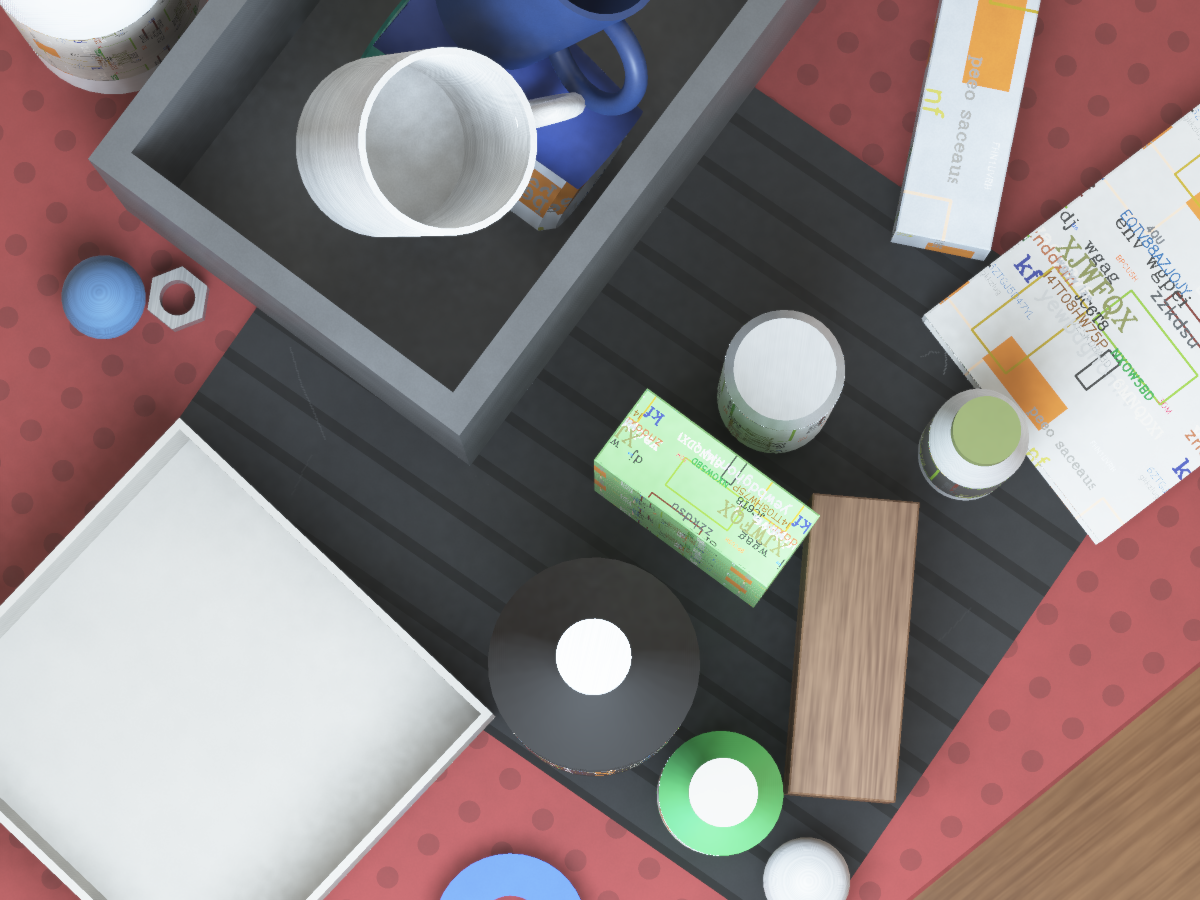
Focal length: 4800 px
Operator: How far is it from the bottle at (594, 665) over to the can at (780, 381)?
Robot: 0.23 meters
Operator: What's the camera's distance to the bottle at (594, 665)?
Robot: 1.91 meters
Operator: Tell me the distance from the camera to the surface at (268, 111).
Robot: 2.24 meters
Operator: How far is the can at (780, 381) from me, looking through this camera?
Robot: 2.10 meters
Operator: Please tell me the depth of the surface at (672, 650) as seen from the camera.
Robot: 1.97 meters
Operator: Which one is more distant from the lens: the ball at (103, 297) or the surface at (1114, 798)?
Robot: The surface at (1114, 798)
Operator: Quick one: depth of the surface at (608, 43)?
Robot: 2.24 meters
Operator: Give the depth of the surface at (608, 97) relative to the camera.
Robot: 2.08 meters
